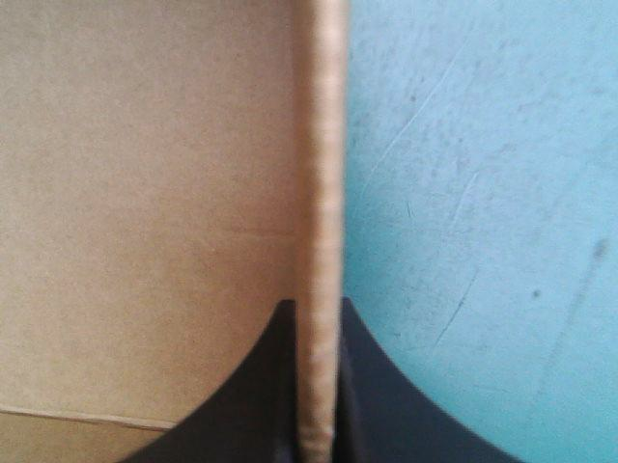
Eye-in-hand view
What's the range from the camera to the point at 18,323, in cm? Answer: ~18.3cm
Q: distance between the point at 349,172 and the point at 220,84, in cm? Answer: ~9.6cm
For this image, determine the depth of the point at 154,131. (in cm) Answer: ~16.9cm
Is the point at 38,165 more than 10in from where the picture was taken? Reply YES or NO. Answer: NO
